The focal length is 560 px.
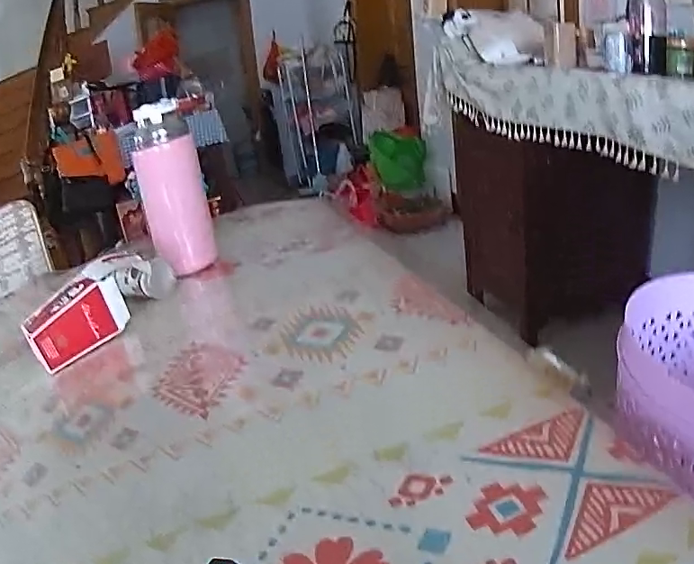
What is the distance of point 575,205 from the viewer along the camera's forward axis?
1.556 m

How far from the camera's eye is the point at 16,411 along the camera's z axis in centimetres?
40.3

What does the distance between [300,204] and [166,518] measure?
55.7 cm

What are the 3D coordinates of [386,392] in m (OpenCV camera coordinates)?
(0.023, 0.064, 0.320)

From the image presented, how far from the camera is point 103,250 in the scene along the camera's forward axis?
279.0 centimetres

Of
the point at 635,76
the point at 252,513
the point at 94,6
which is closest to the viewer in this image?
the point at 252,513

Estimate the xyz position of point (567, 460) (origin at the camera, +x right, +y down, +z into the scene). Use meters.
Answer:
(0.104, 0.083, 0.237)

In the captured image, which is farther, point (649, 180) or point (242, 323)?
point (649, 180)

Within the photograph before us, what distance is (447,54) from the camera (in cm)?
169.4

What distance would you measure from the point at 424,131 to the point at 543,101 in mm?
2000

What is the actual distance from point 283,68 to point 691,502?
4.173m

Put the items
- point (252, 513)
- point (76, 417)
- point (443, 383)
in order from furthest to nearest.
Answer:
point (76, 417) > point (443, 383) > point (252, 513)

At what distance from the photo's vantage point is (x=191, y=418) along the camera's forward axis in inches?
13.21

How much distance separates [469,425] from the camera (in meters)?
0.278

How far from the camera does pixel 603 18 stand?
165.0cm

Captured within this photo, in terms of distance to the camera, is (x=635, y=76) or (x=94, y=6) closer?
(x=635, y=76)

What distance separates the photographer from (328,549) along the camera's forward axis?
219 millimetres

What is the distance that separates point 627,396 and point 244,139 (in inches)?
197.56

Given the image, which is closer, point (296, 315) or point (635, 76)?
point (296, 315)

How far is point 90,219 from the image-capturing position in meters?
2.718

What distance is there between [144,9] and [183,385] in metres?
4.678

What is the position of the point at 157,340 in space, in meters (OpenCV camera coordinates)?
(-0.164, 0.042, 0.456)

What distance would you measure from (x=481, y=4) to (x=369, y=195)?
3.855 ft
